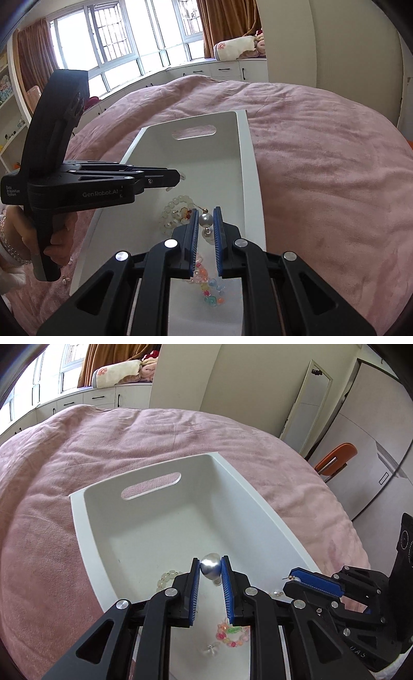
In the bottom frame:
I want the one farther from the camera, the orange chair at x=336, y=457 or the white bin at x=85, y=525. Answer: the orange chair
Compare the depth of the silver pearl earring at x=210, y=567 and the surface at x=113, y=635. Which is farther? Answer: the silver pearl earring at x=210, y=567
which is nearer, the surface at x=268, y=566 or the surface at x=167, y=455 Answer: the surface at x=268, y=566
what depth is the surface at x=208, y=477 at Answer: 8.1 inches
